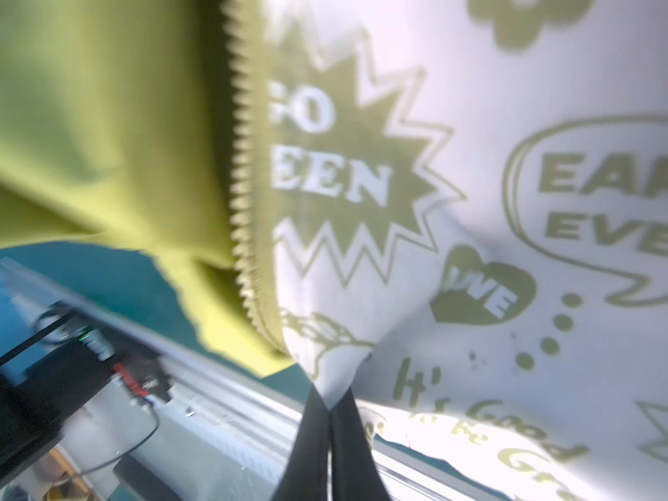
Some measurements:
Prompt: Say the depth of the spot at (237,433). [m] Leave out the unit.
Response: 0.274

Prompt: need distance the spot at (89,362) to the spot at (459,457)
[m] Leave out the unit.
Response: 0.351

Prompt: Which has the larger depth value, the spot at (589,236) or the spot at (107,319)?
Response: spot at (107,319)

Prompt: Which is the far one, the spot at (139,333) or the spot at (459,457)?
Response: spot at (139,333)

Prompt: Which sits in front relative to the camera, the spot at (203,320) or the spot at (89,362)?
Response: spot at (203,320)

